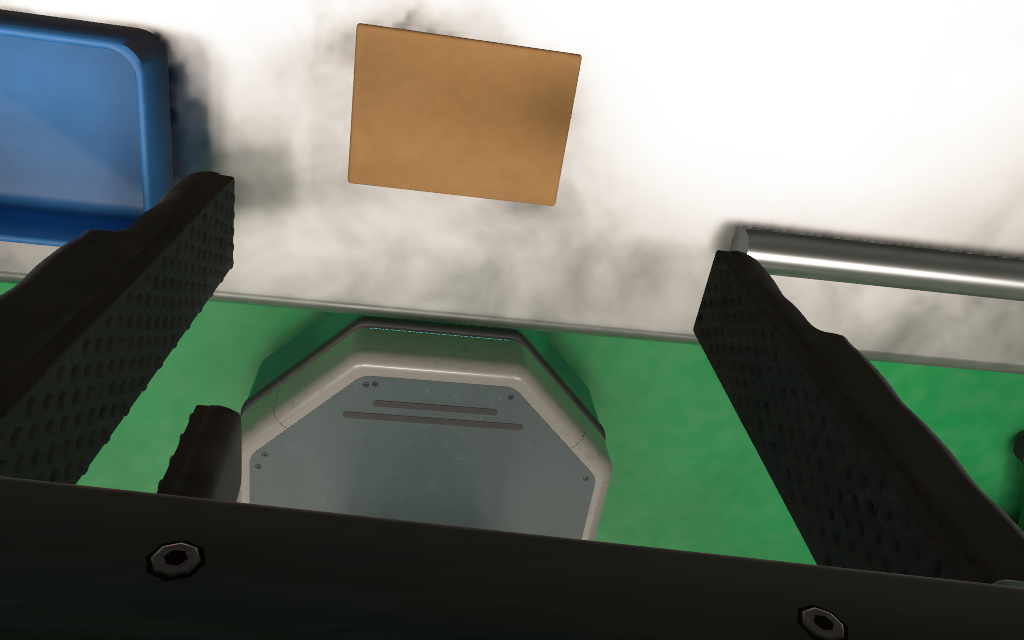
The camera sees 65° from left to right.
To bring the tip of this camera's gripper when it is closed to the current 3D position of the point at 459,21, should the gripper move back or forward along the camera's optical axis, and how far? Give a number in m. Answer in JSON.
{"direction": "forward", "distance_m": 0.111}

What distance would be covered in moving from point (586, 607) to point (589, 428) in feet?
3.786

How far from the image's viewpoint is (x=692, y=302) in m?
0.388

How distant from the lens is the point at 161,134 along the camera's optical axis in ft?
1.022

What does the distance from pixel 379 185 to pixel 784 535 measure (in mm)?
1515

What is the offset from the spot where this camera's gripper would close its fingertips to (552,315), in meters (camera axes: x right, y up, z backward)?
(0.028, -0.014, -0.177)

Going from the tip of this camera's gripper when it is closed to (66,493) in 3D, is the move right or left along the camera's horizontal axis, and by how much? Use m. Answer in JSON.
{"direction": "left", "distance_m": 0.032}

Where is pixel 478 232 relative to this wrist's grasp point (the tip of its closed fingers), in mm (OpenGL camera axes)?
(-6, 23, -154)

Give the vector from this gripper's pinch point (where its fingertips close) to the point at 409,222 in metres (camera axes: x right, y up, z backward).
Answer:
(-0.036, 0.027, -0.149)

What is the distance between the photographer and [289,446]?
1.119m

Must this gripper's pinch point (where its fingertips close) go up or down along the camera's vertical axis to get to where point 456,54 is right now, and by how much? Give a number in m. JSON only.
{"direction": "up", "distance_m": 0.089}

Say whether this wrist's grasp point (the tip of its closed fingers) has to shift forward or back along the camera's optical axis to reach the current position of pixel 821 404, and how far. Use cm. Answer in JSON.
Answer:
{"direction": "back", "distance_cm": 6.3}

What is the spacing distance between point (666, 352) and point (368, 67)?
1.146 meters

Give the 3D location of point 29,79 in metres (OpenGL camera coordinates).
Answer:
(-0.186, 0.093, -0.312)

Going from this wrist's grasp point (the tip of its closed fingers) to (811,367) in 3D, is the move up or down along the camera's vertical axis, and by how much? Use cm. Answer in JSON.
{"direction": "down", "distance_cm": 2.5}

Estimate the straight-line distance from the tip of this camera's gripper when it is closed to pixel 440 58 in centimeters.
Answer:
14.5

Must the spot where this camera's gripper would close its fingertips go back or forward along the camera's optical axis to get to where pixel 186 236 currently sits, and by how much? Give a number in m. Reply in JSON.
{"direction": "back", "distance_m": 0.044}

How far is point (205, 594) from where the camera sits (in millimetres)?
66

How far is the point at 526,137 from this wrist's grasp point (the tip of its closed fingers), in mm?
146

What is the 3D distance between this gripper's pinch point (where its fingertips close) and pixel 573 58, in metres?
0.152
